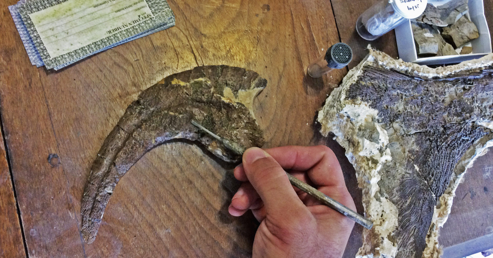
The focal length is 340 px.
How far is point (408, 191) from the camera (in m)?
0.31
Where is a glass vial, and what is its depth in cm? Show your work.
Location: (331, 60)
Opposite edges: (308, 74), (350, 48)
Span in pixels = sqrt((350 - 308)^2 + (74 - 48)^2) = 49 px
Physical span ≈ 4.4 cm
Depth = focal length * physical span / span in pixels = 340 * 4.4 / 49 = 30.5 cm
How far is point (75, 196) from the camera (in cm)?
30.4
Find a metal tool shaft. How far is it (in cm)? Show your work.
Location: (301, 185)
Opposite edges: (191, 122), (372, 225)
Span in pixels = sqrt((372 - 191)^2 + (225 - 122)^2) = 208 px
Physical span ≈ 15.8 cm
Depth = focal length * physical span / span in pixels = 340 * 15.8 / 208 = 25.8 cm
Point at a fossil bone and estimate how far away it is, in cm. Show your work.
Location: (174, 122)
Opposite edges: (82, 197), (257, 74)
Span in pixels = sqrt((257 - 82)^2 + (197 - 74)^2) = 214 px
Physical span ≈ 19.0 cm
Depth = focal length * physical span / span in pixels = 340 * 19.0 / 214 = 30.2 cm
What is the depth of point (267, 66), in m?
0.34
